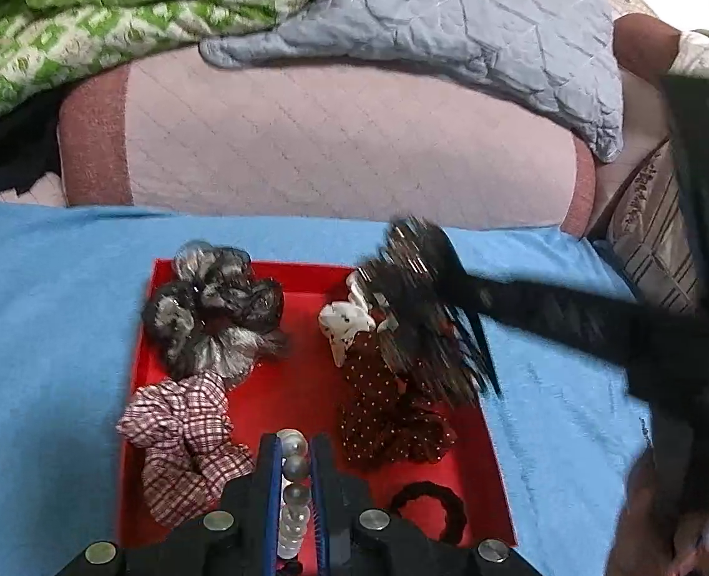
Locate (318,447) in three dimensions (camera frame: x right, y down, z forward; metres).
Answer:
(-0.010, 0.046, 0.104)

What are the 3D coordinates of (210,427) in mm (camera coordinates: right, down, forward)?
(-80, 78, 194)

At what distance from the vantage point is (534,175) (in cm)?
50.8

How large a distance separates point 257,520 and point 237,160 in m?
0.381

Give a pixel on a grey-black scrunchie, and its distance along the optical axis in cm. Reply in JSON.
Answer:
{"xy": [213, 310], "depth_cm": 23.5}

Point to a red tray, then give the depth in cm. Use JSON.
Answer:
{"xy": [300, 385], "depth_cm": 26.7}

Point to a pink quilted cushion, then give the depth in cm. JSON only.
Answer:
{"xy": [331, 141], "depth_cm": 40.7}

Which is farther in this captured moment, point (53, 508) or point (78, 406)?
point (78, 406)

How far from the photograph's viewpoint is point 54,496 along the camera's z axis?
0.155m

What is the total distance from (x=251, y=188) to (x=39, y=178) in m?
0.288

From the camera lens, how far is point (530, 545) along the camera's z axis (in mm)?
223

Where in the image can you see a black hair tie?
[428, 513]

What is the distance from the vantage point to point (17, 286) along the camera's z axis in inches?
9.80

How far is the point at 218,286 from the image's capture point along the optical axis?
0.784ft

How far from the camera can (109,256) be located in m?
0.309

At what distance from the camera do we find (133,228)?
1.149ft

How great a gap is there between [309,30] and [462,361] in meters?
0.355

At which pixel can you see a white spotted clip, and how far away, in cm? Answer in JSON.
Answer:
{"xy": [347, 322], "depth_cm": 27.8}

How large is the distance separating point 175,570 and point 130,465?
0.506 ft

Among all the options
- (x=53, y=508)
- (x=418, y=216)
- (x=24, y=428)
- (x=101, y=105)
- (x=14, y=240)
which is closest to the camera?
(x=53, y=508)

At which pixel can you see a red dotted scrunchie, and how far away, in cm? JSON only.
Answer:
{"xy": [387, 416], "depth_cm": 24.0}

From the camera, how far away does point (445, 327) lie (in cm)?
16.2

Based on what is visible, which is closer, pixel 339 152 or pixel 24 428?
pixel 24 428
